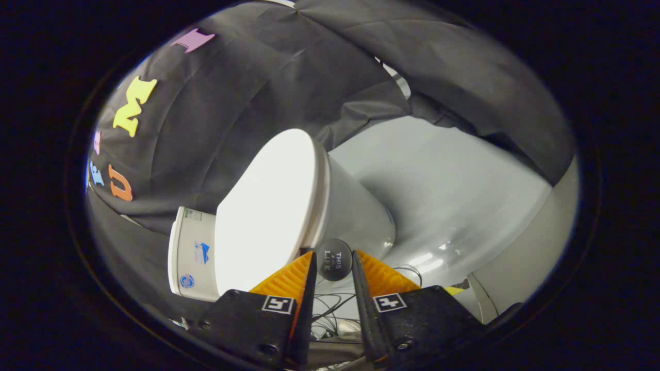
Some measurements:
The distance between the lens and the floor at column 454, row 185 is 433 mm.
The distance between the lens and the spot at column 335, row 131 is 948 mm.
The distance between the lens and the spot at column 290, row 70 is 589 mm.
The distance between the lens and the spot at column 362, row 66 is 555 mm.
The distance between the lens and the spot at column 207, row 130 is 641 mm.
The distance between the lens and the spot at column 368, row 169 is 677 mm.
